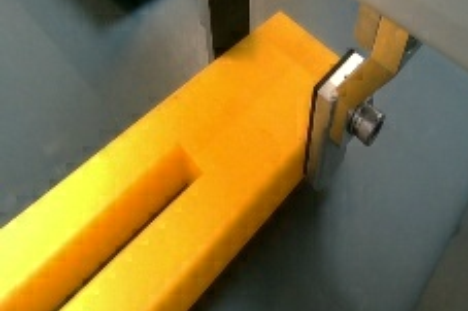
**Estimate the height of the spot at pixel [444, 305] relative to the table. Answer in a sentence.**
Measured up from the table, the spot at pixel [444, 305] is at 16 mm.

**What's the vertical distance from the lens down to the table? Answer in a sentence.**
The camera is 126 mm above the table.

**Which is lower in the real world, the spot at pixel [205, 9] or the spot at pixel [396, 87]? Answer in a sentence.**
Of the spot at pixel [205, 9] and the spot at pixel [396, 87], the spot at pixel [396, 87] is lower.

